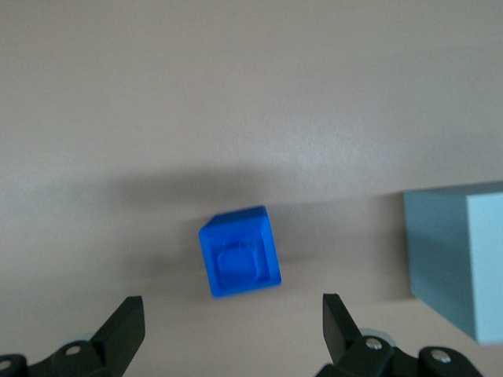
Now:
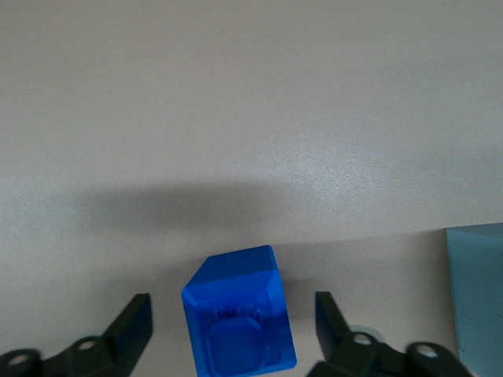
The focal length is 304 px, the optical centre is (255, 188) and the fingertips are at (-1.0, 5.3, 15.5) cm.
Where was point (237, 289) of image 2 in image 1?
[238, 231]
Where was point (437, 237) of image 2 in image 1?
[396, 199]
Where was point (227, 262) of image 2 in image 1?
[230, 217]
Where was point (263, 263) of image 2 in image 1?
[257, 214]
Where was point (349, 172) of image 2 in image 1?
[326, 146]
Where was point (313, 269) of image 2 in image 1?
[298, 223]
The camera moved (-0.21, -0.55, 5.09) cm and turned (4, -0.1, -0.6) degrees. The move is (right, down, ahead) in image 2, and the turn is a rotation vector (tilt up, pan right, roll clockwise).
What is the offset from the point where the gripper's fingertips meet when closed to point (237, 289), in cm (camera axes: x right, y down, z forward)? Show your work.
Same point in image 1: (238, 231)
Lens distortion: small
Corrected for the turn = (238, 231) rotated by (-4, 0.1, 0.6) degrees = (238, 253)
Shift in y = 253 − 289 = -36 px
Pixels from centre = 253 − 188 = 65 px
Depth = (focal length × move down − pixels from centre × move ahead) ÷ shift = (304 × (-0.55) − 65 × 5.09) ÷ (-36) = (-167.2 − 330.85) ÷ (-36) = -498.05 ÷ (-36) = 13.8 cm
Right of the camera = (x − centre x) × depth ÷ focal length = (237 − 255) × 13.8 ÷ 304 = -0.8 cm
Down from the camera = (y − centre y) × depth ÷ focal length = (289 − 188) × 13.8 ÷ 304 = 4.6 cm
Offset = (right, down, depth) − fingertips = (-0.8, 4.6, 13.8) − (-1.0, 5.3, 15.5) = (0.2, -0.7, -1.7) cm
Would the fingertips close on that exact spot? yes
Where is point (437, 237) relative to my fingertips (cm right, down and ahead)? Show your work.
Same point in image 1: (396, 199)
Lens distortion: small
Corrected for the turn = (396, 199) rotated by (-4, 0.1, 0.6) degrees = (397, 222)
Shift in x = 397 − 437 = -40 px
Pixels from centre = 397 − 255 = 142 px
Depth = (focal length × move right − pixels from centre × move ahead) ÷ shift = (304 × (-0.21) − 142 × 5.09) ÷ (-40) = (-63.84 − 722.78) ÷ (-40) = -786.62 ÷ (-40) = 19.7 cm
Right of the camera ≈ 12.0 cm
Down from the camera ≈ 3.2 cm
Offset = (right, down, depth) − fingertips = (12.0, 3.2, 19.7) − (-1.0, 5.3, 15.5) = (13.0, -2.1, 4.2) cm
Would the fingertips close on that exact spot? no
